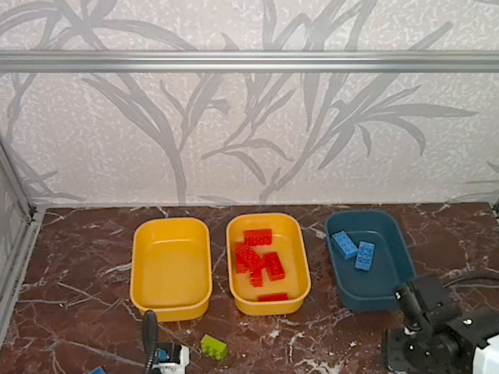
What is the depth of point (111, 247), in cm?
115.6
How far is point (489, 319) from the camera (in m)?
0.607
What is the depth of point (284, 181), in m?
1.216
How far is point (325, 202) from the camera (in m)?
1.259
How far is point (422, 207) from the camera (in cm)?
123.7
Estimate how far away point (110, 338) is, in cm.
100.6
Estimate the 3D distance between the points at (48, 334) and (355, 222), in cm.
68.8
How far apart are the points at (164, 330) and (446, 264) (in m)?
0.642
